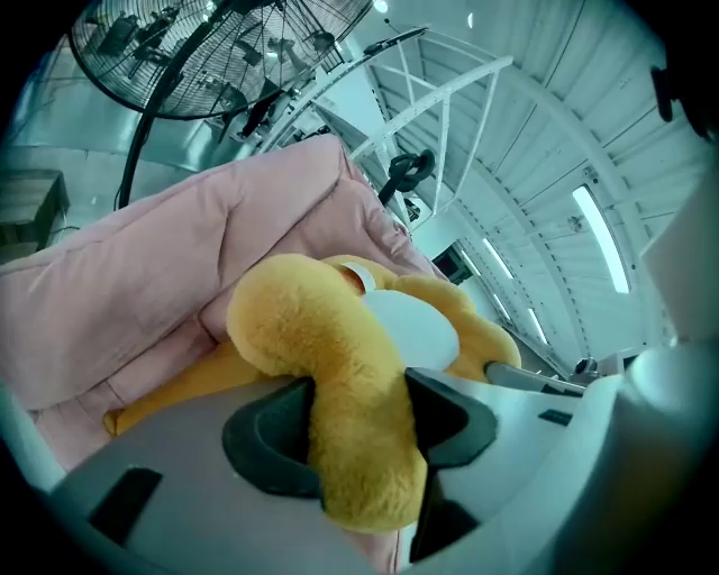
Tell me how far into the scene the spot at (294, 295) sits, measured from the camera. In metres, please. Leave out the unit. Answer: 0.087
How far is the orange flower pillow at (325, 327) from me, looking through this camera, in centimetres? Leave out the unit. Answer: 8.3
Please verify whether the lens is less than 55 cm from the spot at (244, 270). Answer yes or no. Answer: yes
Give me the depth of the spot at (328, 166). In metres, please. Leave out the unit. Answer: 0.344
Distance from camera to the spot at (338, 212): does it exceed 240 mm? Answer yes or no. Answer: yes
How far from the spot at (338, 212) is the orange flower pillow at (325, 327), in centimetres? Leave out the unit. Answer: 34.6
